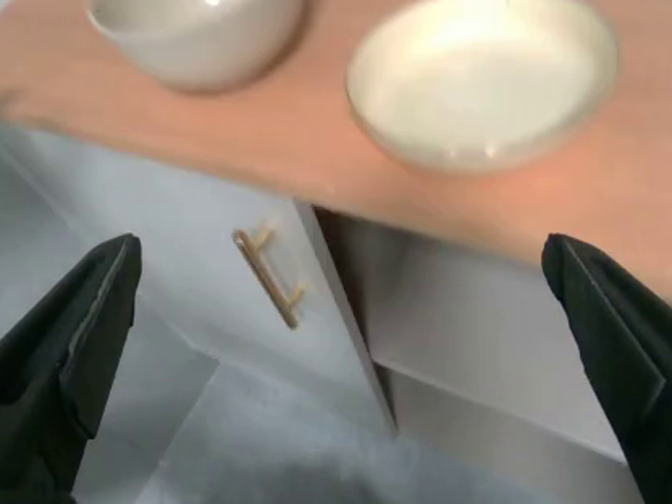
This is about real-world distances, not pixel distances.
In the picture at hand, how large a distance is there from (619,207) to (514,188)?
0.051m

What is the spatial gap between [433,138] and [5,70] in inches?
17.24

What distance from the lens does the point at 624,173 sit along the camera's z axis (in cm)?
28.4

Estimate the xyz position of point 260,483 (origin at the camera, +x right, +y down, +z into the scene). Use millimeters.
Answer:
(-143, 441, 996)

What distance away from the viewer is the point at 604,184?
11.09 inches

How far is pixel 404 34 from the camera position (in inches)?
14.60

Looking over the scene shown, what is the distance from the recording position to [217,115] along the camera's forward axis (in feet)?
1.272

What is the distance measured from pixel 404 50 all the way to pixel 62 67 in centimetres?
32.8

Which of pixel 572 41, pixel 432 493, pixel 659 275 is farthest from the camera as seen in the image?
pixel 432 493

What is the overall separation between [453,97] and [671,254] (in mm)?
156

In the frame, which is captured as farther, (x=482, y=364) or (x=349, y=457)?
(x=349, y=457)

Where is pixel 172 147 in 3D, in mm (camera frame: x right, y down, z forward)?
(-116, -74, 373)

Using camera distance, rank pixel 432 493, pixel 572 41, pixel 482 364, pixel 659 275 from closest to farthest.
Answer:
pixel 659 275, pixel 572 41, pixel 482 364, pixel 432 493

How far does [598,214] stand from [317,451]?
2.772ft

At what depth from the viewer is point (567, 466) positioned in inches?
30.31

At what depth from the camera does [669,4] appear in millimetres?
372

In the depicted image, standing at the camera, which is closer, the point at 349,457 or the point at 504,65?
the point at 504,65

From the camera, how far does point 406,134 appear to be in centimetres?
32.6

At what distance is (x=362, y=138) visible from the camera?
34.1 centimetres

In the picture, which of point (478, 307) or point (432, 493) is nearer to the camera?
point (478, 307)

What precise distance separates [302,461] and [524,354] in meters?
0.553

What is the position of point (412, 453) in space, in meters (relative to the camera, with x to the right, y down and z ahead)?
(0.137, 0.360, 0.952)

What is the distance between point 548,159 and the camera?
301mm
